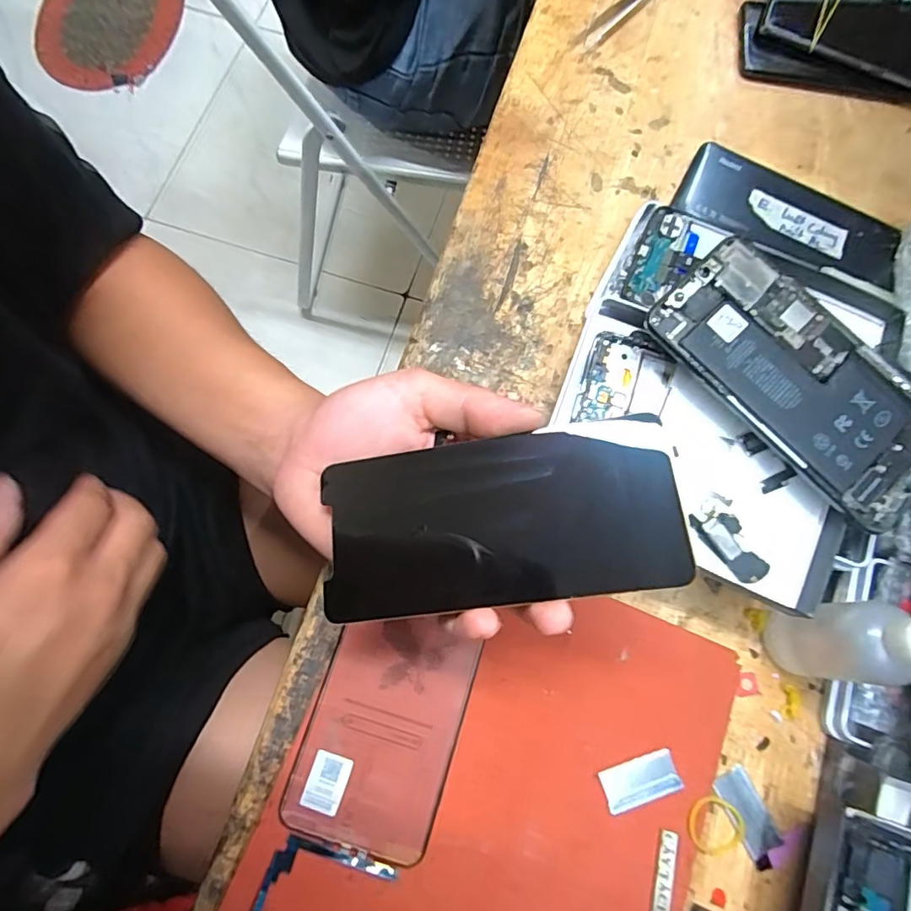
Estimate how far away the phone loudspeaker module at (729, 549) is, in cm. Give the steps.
Opposite edges: (691, 514), (750, 583)
True size ≈ 4.6 cm
Size in the image = √((750 - 691)² + (583 - 514)²) = 91 px
Focal length ≈ 530 px
Distance from the camera = focal length × true size / size in the image = 530 × 4.6 / 91 = 26.8 cm
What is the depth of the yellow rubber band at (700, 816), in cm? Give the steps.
Opposite edges: (712, 794), (712, 856)
True size ≈ 3.1 cm
Size in the image = 856 - 794 = 62 px
Distance from the camera = focal length × true size / size in the image = 530 × 3.1 / 62 = 26.5 cm
